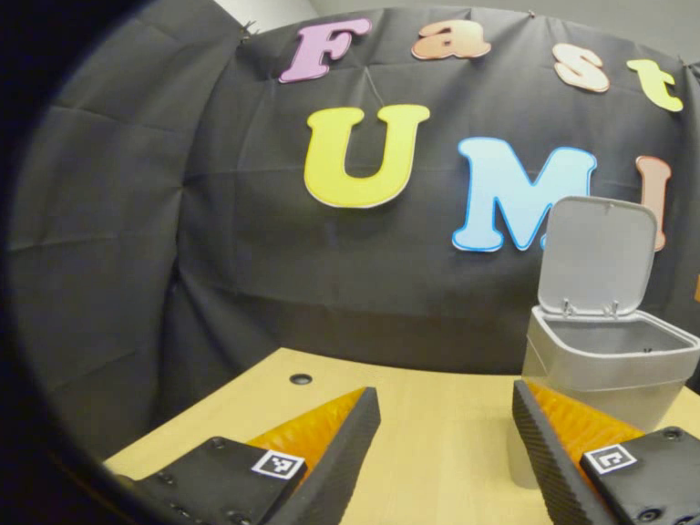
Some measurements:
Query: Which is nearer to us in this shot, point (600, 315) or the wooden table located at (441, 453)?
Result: point (600, 315)
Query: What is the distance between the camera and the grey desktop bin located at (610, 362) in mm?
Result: 186
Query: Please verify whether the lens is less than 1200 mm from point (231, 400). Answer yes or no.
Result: Yes
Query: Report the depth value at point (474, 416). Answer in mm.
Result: 508
